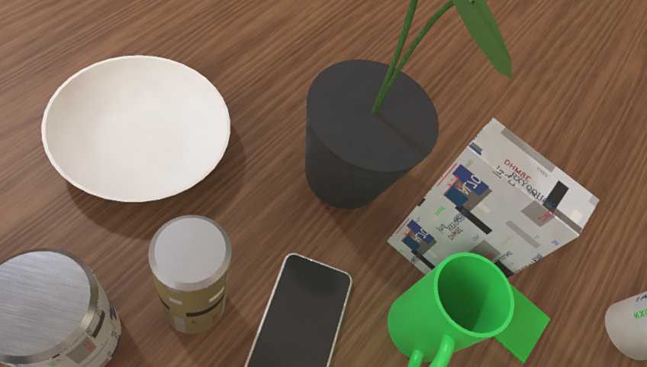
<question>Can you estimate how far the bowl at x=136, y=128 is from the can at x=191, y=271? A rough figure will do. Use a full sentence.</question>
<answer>The segment joining the can at x=191, y=271 and the bowl at x=136, y=128 has a length of 24 centimeters.</answer>
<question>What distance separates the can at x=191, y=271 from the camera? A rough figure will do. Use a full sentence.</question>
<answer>The can at x=191, y=271 is at a depth of 31 centimeters.</answer>
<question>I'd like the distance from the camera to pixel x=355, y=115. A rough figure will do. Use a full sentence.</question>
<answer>Pixel x=355, y=115 has a depth from the camera of 43 centimeters.</answer>
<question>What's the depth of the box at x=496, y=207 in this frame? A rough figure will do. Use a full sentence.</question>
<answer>The range from the camera to the box at x=496, y=207 is 37 centimeters.</answer>
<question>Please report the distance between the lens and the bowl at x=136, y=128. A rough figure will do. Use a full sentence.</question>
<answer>From where the picture was taken, the bowl at x=136, y=128 is about 50 centimeters away.</answer>
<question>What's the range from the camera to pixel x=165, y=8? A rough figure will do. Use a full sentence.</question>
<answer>Pixel x=165, y=8 appears at a camera distance of 59 centimeters.</answer>
